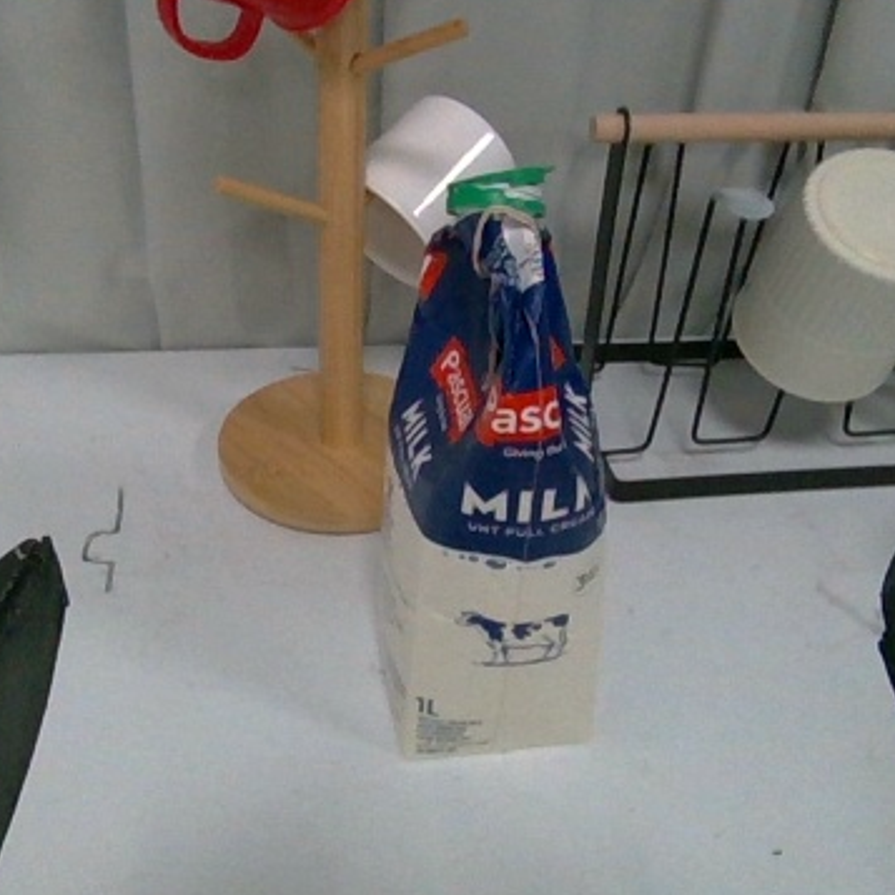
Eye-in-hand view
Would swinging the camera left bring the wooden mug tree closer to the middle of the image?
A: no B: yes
B

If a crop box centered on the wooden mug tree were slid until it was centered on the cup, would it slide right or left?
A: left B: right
B

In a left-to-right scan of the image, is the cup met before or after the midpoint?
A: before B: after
B

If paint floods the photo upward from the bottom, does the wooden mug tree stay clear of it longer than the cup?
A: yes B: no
B

